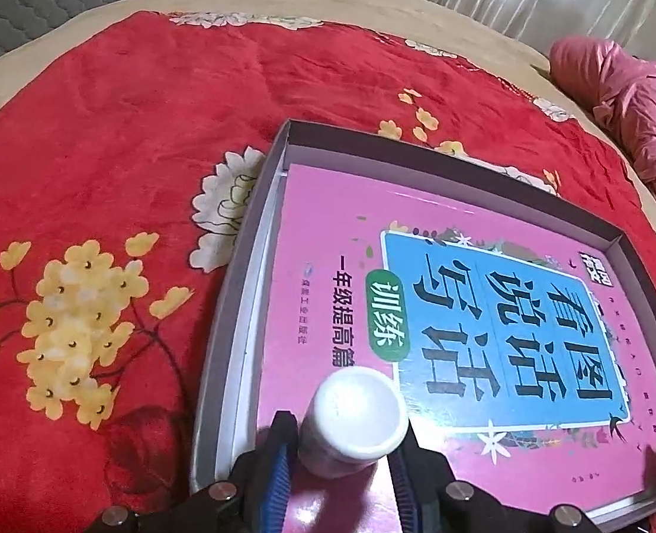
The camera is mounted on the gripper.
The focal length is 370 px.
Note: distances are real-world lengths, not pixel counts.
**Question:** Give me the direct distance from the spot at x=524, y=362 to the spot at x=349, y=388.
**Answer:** It's about 0.124 m.

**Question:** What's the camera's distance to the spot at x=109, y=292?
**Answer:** About 0.148 m from the camera.

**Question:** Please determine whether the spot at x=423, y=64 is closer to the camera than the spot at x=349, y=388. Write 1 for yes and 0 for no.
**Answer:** 0

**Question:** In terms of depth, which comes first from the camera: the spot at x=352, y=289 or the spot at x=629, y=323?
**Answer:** It's the spot at x=352, y=289.

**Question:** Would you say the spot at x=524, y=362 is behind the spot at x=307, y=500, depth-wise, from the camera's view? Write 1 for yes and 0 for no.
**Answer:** 1

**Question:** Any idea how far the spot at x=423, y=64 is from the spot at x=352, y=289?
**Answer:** About 0.382 m.

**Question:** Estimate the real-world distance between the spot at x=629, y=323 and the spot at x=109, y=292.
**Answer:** Close to 0.352 m.

